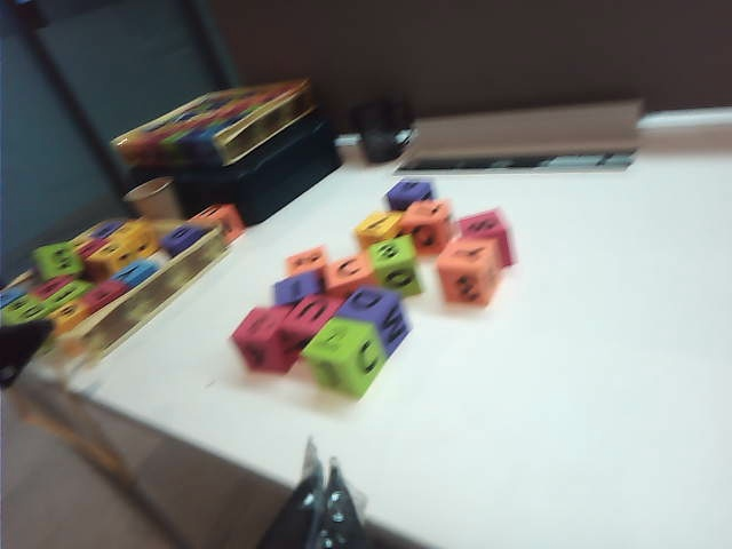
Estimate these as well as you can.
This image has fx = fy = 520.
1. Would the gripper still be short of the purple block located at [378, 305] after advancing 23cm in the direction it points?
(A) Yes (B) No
(A)
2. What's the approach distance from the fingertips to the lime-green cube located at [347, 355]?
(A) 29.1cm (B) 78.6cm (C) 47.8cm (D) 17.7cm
(A)
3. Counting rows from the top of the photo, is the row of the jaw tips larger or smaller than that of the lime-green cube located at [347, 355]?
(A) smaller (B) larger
(B)
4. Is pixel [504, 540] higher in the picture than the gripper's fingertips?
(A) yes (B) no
(B)
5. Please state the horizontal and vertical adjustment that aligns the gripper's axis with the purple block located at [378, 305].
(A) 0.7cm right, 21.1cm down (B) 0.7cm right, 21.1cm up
(A)
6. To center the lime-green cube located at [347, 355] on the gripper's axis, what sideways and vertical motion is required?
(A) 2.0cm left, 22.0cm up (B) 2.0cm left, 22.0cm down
(B)
